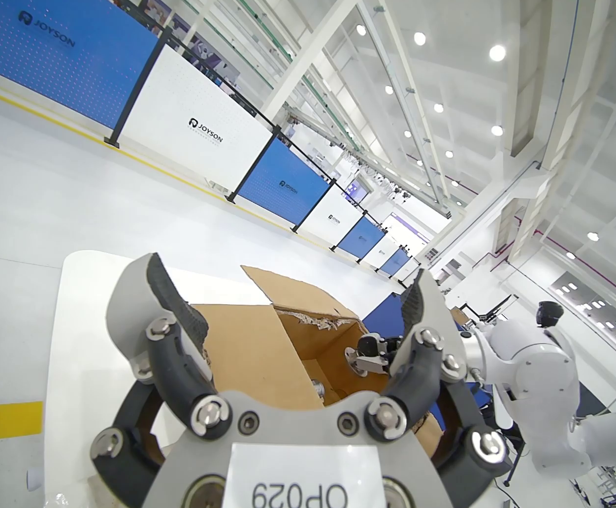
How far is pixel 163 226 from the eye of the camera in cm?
170.9

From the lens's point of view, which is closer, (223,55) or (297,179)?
(297,179)

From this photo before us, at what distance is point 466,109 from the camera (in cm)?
638.8

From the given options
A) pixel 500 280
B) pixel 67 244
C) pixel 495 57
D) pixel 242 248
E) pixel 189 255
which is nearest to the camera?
pixel 67 244

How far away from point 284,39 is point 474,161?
23.462 ft

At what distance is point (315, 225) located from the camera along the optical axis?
4.503 meters

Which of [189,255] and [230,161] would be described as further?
[230,161]

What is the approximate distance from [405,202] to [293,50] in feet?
20.142

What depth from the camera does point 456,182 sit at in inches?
368.57

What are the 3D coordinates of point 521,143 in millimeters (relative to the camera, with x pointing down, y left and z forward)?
(-2983, -5745, 6236)

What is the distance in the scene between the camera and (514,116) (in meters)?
5.207

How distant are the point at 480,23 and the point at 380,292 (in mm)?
5472

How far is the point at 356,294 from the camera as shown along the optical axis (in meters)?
3.931

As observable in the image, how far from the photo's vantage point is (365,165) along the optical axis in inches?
344.77

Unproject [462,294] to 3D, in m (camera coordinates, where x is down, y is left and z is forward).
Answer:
(1.692, -6.536, 10.014)

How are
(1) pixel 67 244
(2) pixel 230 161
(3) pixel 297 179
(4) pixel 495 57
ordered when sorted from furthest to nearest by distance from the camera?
(4) pixel 495 57 > (3) pixel 297 179 > (2) pixel 230 161 > (1) pixel 67 244

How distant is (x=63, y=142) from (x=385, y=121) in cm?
928.2

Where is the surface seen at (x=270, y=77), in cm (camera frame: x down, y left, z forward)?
(-630.5, 133.1, 829.7)

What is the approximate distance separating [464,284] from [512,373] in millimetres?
11713

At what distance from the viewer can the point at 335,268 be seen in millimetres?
4239

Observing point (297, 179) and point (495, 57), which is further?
point (495, 57)

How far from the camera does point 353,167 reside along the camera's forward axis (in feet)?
29.193

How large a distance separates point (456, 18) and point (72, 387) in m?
6.935
